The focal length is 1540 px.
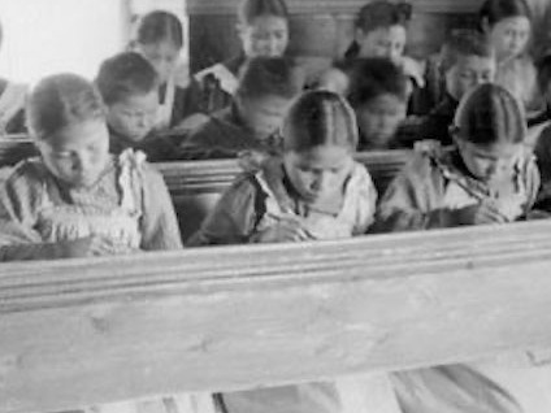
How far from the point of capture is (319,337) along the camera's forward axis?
3.01 meters

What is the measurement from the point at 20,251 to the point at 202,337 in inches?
25.1

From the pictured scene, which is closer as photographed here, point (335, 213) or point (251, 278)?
point (251, 278)

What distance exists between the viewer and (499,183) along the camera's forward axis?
13.0 feet

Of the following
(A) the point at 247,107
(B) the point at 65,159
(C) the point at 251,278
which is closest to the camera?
(C) the point at 251,278

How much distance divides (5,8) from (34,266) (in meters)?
5.16

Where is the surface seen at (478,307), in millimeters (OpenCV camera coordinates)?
(417, 207, 3167)

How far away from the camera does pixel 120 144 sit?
4.77 metres

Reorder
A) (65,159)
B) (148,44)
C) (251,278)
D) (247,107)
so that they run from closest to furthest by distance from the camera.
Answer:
1. (251,278)
2. (65,159)
3. (247,107)
4. (148,44)

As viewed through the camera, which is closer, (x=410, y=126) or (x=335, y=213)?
(x=335, y=213)

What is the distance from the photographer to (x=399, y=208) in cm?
383

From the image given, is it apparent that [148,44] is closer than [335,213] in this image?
No

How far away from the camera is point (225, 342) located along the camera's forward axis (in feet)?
9.57

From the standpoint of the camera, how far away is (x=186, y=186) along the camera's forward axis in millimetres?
4235

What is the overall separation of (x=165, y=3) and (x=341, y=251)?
5.07 meters

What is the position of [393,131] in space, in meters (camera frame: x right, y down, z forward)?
(0.40, -0.25, 5.26)

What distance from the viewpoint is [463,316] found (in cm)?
315

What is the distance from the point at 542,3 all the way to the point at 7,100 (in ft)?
9.23

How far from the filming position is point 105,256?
2943 mm

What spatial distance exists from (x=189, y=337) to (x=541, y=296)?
800mm

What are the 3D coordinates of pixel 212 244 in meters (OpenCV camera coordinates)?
(-0.15, 0.09, 3.68)

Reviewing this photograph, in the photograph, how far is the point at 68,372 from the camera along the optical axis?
2764 mm

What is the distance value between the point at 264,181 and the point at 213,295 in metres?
0.82
